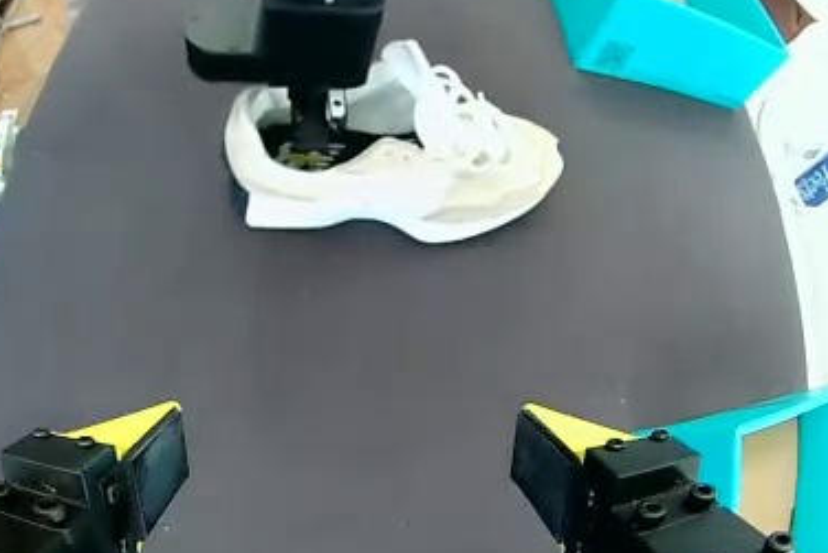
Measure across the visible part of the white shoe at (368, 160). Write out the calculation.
Actual size ≈ 22.3 cm
Opposite edges: (248, 197), (509, 117)
Apparent size = √((509 − 248)² + (197 − 117)²) = 273 px
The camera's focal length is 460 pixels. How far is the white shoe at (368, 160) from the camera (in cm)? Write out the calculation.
Distance = focal length × actual size ÷ apparent size = 460 × 22.3 ÷ 273 = 37.6 cm
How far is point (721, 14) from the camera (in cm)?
47.5
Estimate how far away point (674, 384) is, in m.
0.361
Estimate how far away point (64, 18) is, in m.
1.501
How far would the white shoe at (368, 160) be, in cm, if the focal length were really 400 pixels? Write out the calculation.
Distance = focal length × actual size ÷ apparent size = 400 × 22.3 ÷ 273 = 32.7 cm
